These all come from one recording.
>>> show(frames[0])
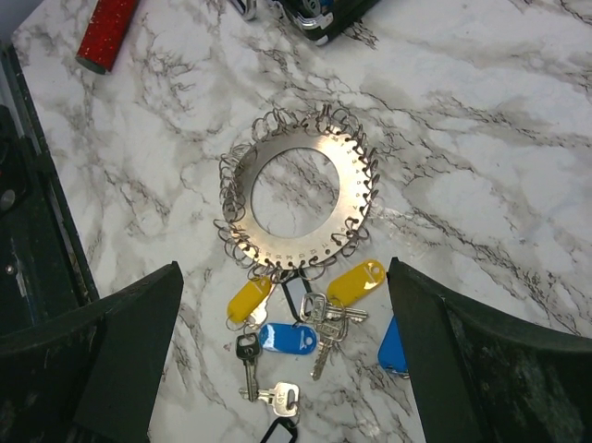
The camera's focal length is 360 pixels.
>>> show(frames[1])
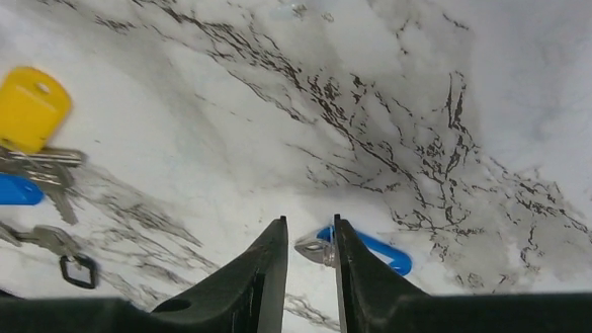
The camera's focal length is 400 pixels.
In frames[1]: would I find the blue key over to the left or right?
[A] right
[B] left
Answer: B
